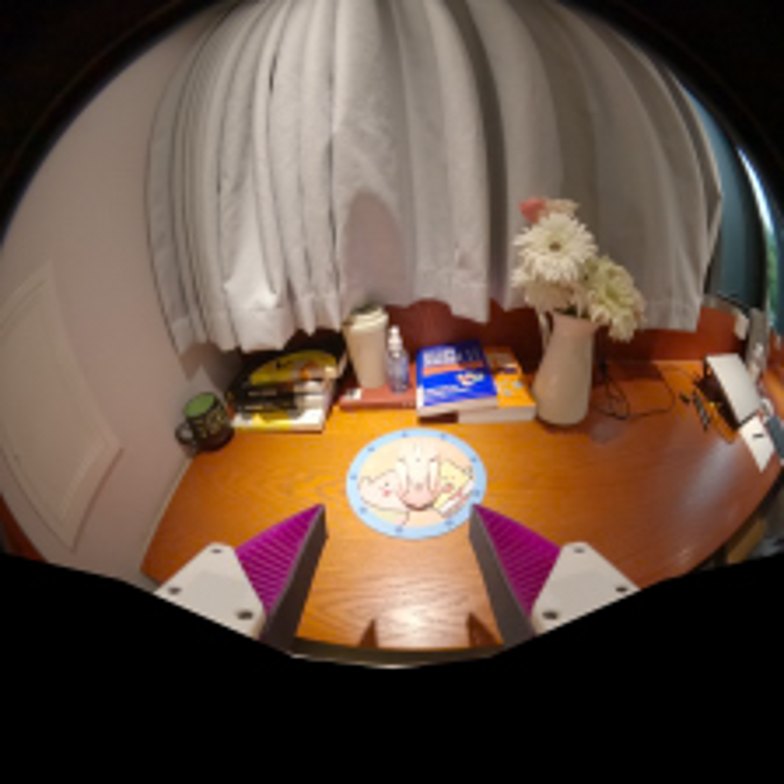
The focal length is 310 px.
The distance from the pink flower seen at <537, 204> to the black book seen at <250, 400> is 25.6 in.
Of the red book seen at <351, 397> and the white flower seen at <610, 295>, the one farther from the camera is the red book.
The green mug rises 3.9 in from the table.
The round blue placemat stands 1.3 in high.
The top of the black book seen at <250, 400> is 2.4 in above the table.
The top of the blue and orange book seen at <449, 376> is 2.4 in above the table.
